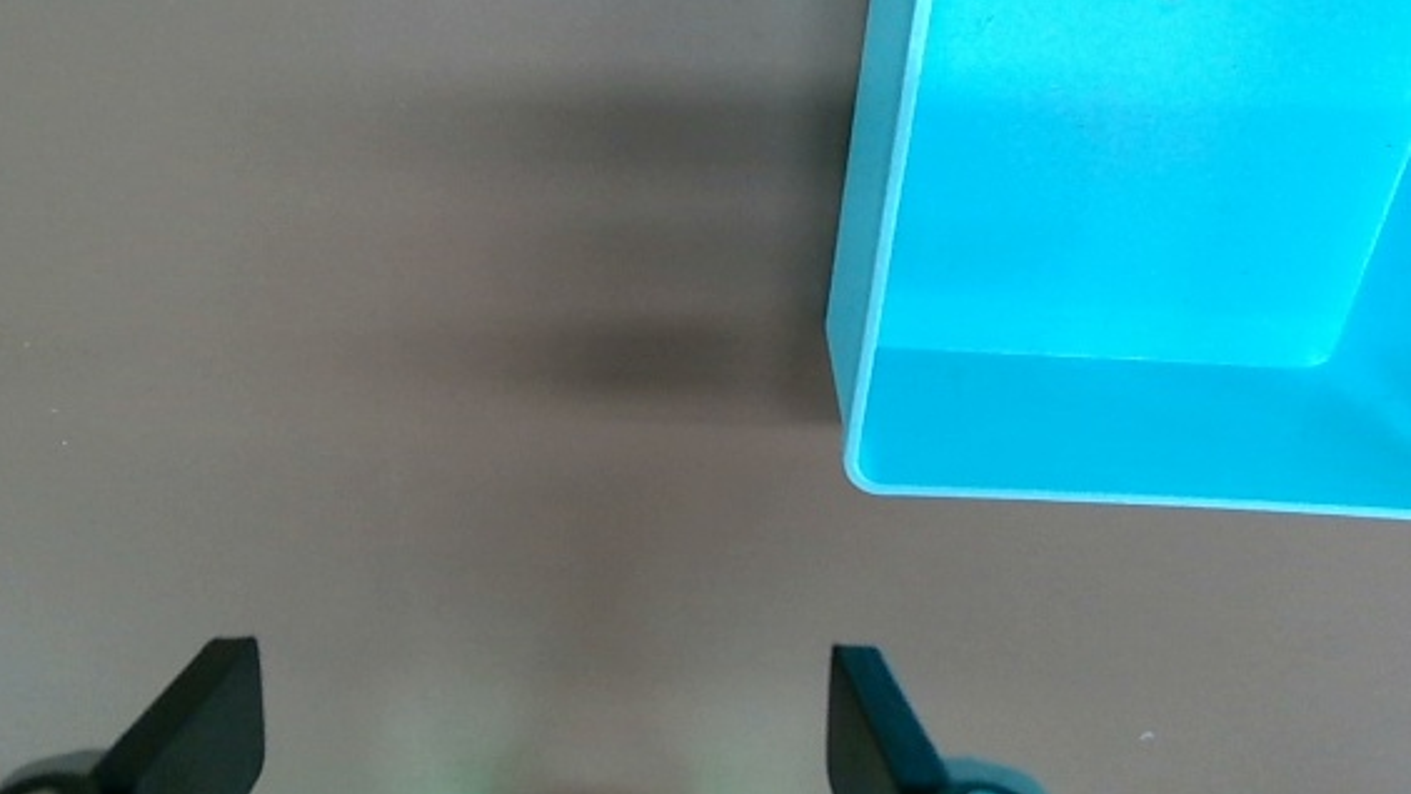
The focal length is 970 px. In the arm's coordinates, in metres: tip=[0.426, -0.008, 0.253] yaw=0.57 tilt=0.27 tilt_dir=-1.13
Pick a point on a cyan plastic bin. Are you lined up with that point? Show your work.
Cyan plastic bin: at (1125, 253)
Where the gripper would land: (606, 231)
Gap right in the image: about 0.215 m
Gap up in the image: about -0.009 m
Image right, in the arm's axes = (cos(yaw), sin(yaw)) = (cos(0.57), sin(0.57)) = (0.842, 0.540)
Image up, in the arm's axes = (-sin(yaw), cos(yaw)) = (-0.540, 0.842)
Move = gap right * image right + gap up * image up = 0.215 * (0.842, 0.540) + (-0.009) * (-0.540, 0.842) = (0.186, 0.109) m
Target = tip + move = (0.426, -0.008) + (0.186, 0.109) = (0.612, 0.101) m
Length of the move = sqrt(0.186^2 + 0.109^2) = 0.216 m
Lined up (within 0.02 m)? 0.216 >= 0.02, so no
